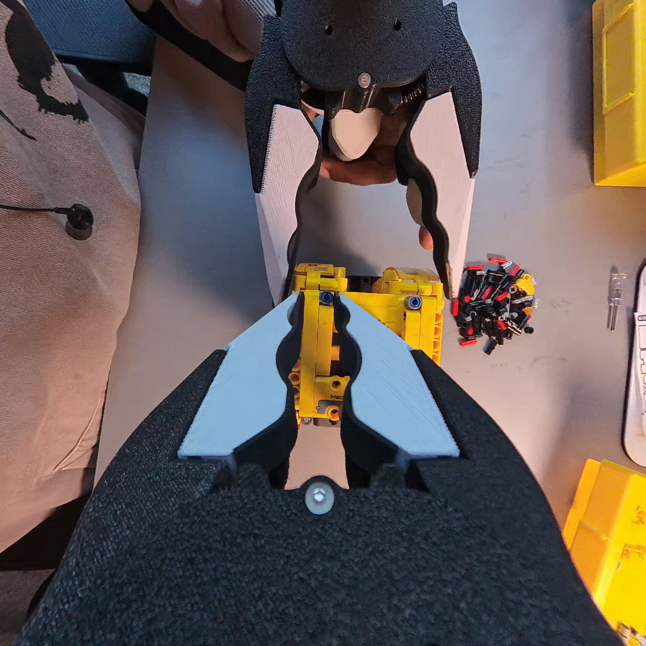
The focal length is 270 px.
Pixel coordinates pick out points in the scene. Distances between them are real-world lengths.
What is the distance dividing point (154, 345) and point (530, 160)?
16.16 inches

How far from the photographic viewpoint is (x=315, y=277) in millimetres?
157

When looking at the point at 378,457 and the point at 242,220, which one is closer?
the point at 378,457

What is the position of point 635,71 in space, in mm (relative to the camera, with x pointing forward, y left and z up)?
(233, -268, 216)

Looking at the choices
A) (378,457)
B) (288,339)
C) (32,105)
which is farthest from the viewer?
(32,105)

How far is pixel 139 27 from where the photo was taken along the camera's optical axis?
0.294m

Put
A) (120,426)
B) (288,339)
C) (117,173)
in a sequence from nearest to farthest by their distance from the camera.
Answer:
(288,339)
(117,173)
(120,426)

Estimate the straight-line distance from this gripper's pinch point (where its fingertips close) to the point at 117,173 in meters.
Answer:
0.199

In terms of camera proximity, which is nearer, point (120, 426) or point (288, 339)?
point (288, 339)

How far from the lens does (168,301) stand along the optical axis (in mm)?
243

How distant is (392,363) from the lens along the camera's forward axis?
9.0 centimetres

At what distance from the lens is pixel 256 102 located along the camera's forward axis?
0.420ft

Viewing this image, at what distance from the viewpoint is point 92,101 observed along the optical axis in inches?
8.28

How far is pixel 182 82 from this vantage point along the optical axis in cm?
24.2

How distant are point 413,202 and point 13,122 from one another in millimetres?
225

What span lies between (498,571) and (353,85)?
0.169m

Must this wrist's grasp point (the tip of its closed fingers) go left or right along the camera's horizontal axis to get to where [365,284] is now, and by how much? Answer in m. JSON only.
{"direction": "right", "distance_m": 0.035}

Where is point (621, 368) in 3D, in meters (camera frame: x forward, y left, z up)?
(0.291, -0.320, -0.049)

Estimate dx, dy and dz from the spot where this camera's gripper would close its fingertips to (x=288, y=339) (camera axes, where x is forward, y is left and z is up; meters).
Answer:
(-0.052, 0.013, -0.020)

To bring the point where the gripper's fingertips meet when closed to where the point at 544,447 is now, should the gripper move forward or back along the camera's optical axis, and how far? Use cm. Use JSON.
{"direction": "forward", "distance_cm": 13.0}

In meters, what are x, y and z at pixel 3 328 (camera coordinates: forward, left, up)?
(0.147, 0.173, -0.003)

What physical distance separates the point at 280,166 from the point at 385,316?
96mm

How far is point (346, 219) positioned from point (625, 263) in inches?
12.05

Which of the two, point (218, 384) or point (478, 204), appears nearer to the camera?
point (218, 384)

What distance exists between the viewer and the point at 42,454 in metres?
0.194

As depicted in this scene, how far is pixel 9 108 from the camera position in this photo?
0.457 ft

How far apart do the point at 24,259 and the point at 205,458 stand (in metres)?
0.174
